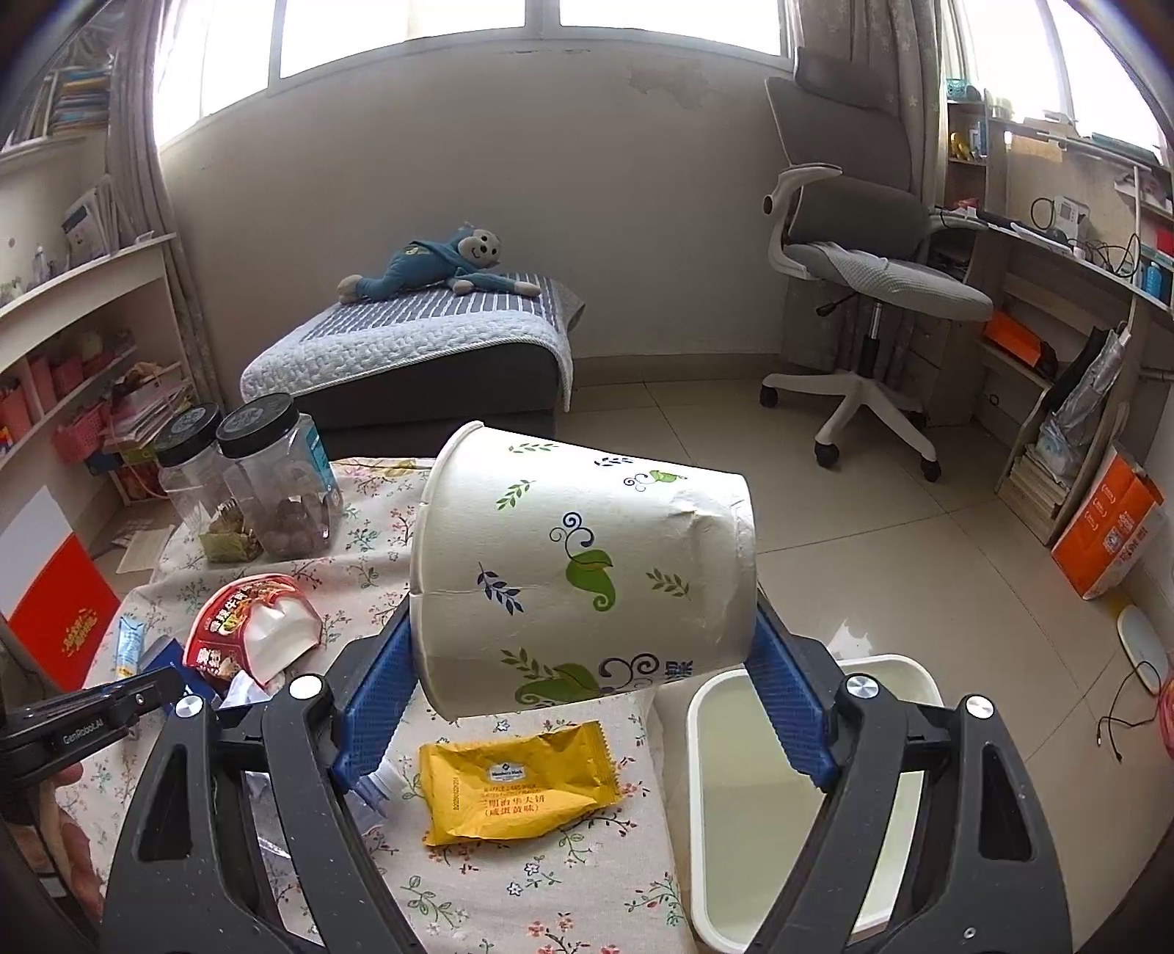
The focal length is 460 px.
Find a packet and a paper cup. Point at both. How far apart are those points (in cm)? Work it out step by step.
Packet: pixel (503, 789), depth ≈ 23.3 cm
Paper cup: pixel (572, 574), depth ≈ 9.2 cm
Offset in the image plane ≈ 18.2 cm
Depth offset = 23.3 − 9.2 = 14.1 cm
Distance = √(offset in the image plane² + depth offset²) = √(18.2² + 14.1²) = 23.0 cm
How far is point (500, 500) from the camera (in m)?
0.099
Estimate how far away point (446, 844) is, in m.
0.198
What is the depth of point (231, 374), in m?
1.099
